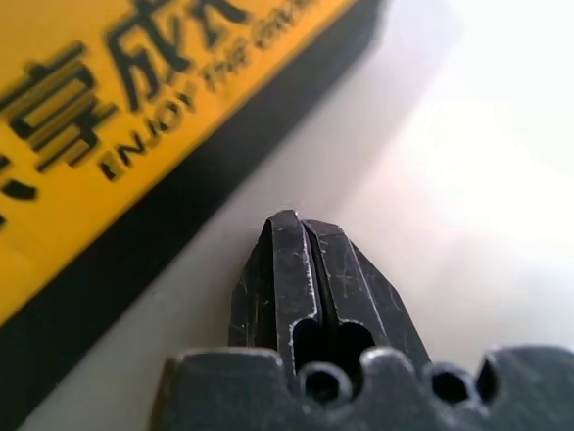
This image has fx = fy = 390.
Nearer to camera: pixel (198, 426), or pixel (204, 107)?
Pixel (198, 426) is closer.

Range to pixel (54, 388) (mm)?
Roughly 87 mm.

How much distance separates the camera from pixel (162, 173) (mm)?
Its depth is about 77 mm.

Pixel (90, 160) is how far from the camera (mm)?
It's 63 mm away.

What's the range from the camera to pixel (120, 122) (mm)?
It's about 64 mm away.

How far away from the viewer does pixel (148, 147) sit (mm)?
Around 70 mm.

